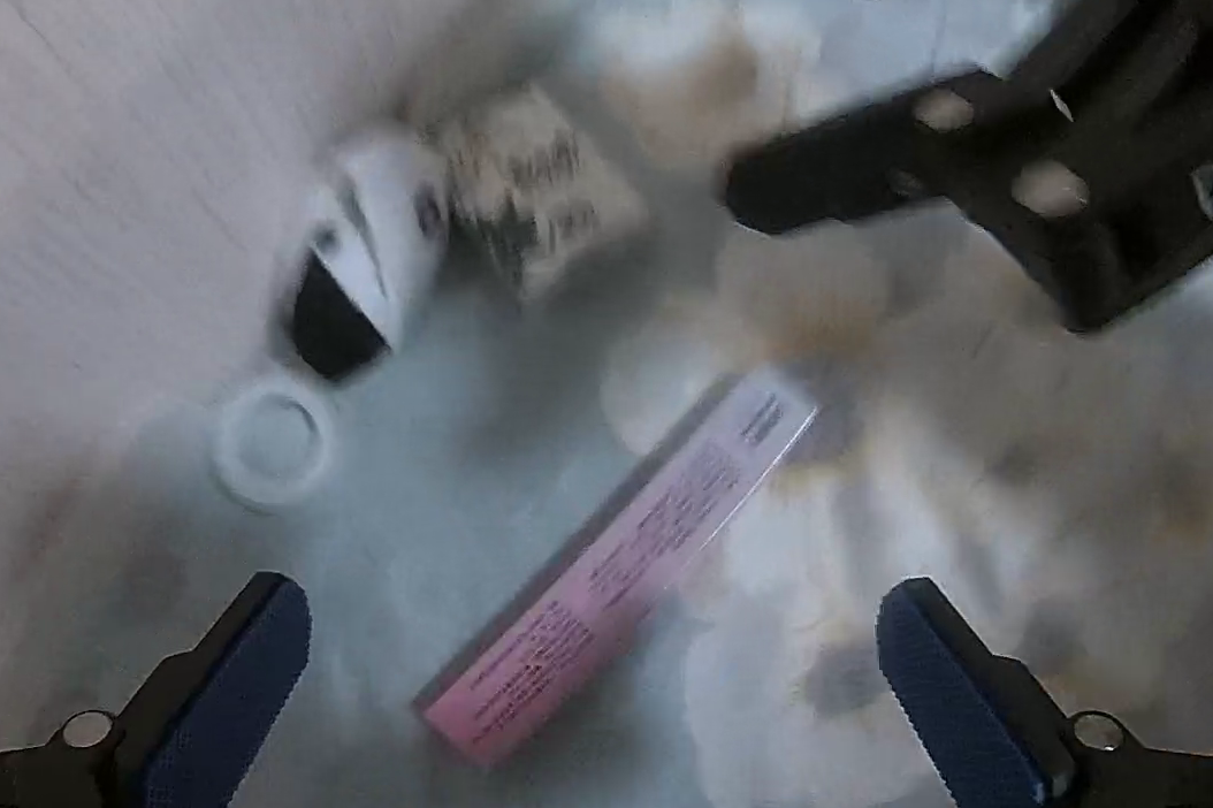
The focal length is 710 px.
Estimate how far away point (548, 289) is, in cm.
29.5
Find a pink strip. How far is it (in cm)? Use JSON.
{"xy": [639, 555], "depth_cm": 26.1}
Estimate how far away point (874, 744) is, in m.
0.235
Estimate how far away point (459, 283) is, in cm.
29.8
